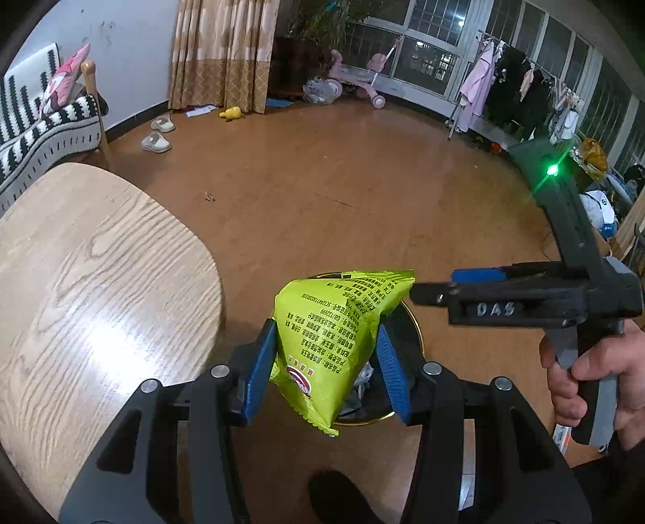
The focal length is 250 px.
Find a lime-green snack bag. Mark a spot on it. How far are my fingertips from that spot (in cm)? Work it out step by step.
Where the fingertips would meet: at (323, 326), depth ≈ 13.1 cm
Lime-green snack bag: at (325, 319), depth ≈ 9.7 cm
Forward = object depth - fingertip depth = 9.7 - 13.1 = -3.4 cm
Right of the fingertips ≈ 0.1 cm
Down from the fingertips ≈ -1.2 cm
Total distance = sqrt(forward^2 + right^2 + down^2) = sqrt((-3.4)^2 + 0.1^2 + (-1.2)^2) = 3.6 cm
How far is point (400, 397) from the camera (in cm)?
6.9
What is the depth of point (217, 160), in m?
1.026
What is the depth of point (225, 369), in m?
0.073
